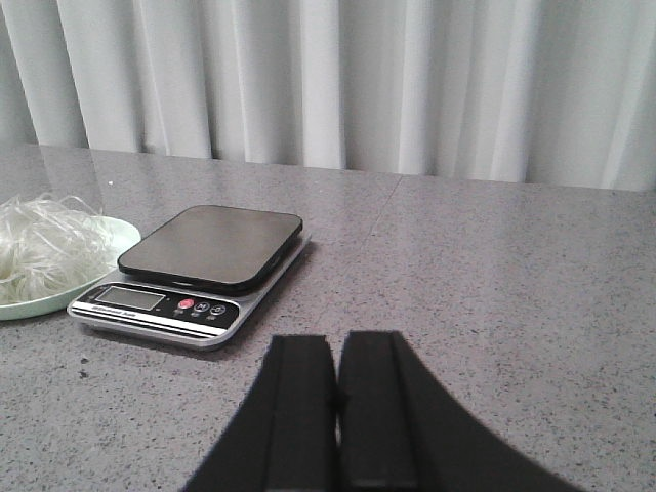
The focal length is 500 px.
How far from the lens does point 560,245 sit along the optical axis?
1.738 ft

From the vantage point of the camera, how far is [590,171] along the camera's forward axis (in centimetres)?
67.9

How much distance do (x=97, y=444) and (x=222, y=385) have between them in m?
0.083

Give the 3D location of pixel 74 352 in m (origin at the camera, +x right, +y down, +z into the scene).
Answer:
(-0.193, 0.091, 0.393)

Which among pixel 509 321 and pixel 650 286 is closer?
pixel 509 321

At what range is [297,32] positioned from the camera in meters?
0.734

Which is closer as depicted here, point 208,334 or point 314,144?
point 208,334

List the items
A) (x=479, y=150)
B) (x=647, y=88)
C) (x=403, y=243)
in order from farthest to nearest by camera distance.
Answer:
(x=479, y=150), (x=647, y=88), (x=403, y=243)

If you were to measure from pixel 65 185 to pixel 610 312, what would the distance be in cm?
68.3

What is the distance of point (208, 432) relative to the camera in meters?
0.320

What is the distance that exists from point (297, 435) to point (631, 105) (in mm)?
687

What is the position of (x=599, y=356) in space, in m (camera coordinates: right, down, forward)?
(0.202, 0.090, 0.376)

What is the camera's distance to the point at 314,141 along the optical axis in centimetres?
77.9

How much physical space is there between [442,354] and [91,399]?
25.1cm

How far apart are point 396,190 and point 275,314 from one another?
31.4cm

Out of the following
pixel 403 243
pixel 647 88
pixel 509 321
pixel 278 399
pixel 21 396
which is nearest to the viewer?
pixel 278 399

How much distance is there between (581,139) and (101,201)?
631 millimetres

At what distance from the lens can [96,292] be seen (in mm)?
427

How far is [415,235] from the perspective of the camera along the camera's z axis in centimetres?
55.9

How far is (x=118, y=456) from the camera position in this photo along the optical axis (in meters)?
0.305

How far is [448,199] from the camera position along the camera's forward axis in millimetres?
647

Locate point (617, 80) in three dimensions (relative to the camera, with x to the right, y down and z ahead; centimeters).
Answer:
(35.8, -18.8, 62.3)

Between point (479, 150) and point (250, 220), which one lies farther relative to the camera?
point (479, 150)
